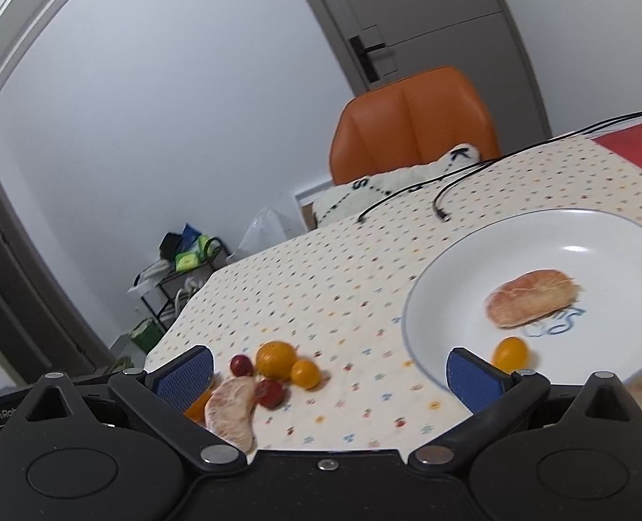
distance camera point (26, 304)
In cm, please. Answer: Approx. 232.4 centimetres.
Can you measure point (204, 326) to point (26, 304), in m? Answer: Approx. 2.944 metres.
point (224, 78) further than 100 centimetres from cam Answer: Yes.
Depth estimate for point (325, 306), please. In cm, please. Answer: Approx. 40.6 centimetres.
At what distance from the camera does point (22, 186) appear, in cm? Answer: Approx. 208.3 centimetres.
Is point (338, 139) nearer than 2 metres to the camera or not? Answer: Yes.
